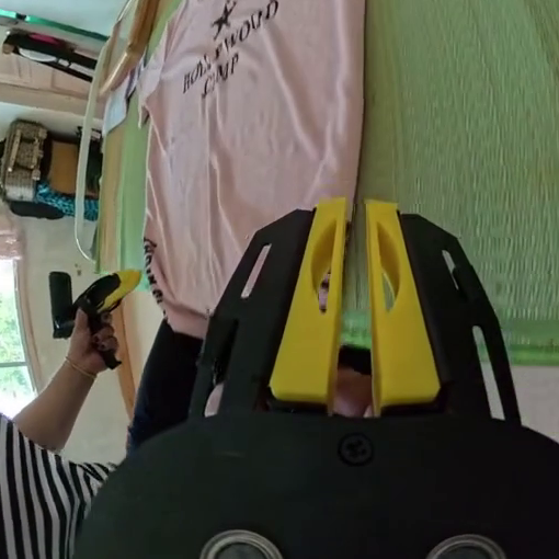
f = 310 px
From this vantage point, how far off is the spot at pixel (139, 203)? 79.6 cm
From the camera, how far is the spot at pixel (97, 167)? 241.7 cm
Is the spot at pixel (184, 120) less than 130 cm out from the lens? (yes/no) Yes
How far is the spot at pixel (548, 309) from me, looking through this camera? 15.3 cm
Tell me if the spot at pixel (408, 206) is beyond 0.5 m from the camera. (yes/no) No
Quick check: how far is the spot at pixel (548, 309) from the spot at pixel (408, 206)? 13.5 cm
